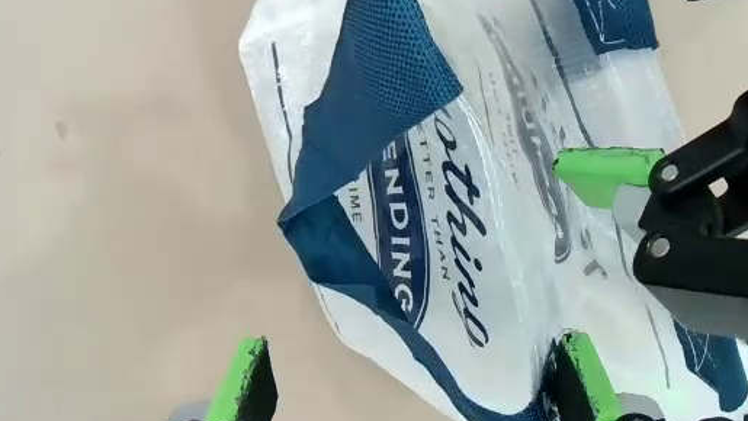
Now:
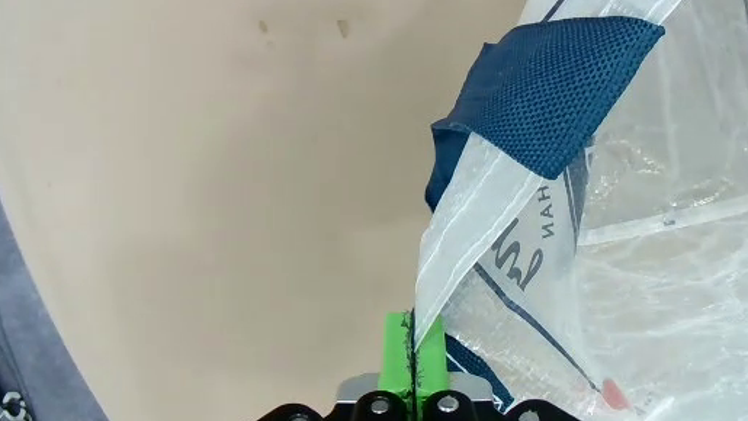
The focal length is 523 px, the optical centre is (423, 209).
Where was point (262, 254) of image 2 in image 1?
[27, 388]
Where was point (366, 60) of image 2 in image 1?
[89, 178]
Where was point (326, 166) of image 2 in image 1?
[67, 291]
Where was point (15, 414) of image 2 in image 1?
out of view
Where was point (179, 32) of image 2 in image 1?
out of view
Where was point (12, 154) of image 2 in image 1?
out of view
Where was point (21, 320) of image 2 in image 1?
out of view
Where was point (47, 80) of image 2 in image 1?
out of view
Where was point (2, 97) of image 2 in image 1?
out of view
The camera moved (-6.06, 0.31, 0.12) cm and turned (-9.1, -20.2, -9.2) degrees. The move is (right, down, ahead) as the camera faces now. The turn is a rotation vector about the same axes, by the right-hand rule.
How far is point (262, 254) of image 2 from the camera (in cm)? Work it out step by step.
Match in image 1: (27, 388)
Lens distortion: too large to triangulate
Depth ≈ 40.6 cm
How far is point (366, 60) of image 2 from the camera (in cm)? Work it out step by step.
Match in image 1: (89, 178)
Lens distortion: too large to triangulate
Depth ≈ 36.3 cm
